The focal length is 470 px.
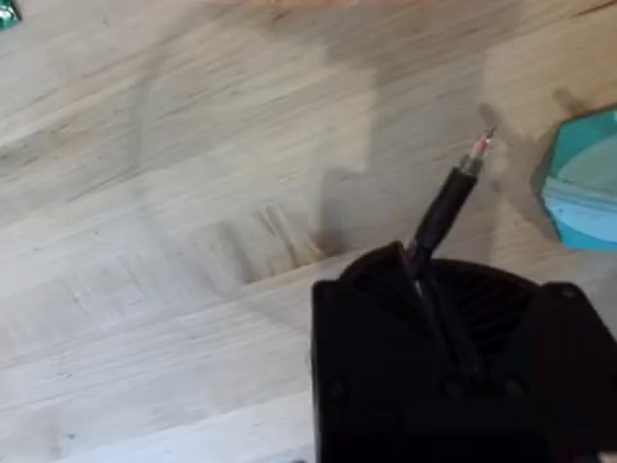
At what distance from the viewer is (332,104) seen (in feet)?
0.927

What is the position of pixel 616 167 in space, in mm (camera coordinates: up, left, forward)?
(32, -155, 237)

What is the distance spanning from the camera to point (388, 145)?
287 millimetres

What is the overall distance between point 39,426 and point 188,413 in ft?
0.384

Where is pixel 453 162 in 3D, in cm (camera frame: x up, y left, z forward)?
(4.2, -8.8, 28.7)

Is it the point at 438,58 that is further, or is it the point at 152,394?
the point at 152,394

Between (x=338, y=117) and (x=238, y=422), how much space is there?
227mm

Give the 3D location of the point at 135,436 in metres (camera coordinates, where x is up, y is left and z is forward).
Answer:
(-0.154, 0.130, 0.349)

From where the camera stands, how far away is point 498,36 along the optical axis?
268mm

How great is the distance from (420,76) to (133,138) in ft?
0.591

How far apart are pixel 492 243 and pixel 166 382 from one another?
0.245m

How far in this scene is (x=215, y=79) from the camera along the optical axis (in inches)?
11.13

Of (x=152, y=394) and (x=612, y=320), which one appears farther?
(x=152, y=394)

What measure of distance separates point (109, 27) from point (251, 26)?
85 millimetres

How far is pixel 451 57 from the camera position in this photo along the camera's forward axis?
0.272 metres

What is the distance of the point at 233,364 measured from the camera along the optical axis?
0.330 meters

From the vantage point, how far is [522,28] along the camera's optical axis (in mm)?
266

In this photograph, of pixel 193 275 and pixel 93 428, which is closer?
pixel 193 275

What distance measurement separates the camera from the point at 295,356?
32.7 cm

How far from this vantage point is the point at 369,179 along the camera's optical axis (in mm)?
293

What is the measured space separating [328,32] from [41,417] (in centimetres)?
34.1

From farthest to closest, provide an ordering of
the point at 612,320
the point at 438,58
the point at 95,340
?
the point at 95,340 > the point at 612,320 > the point at 438,58

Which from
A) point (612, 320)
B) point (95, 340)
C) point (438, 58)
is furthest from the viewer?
point (95, 340)
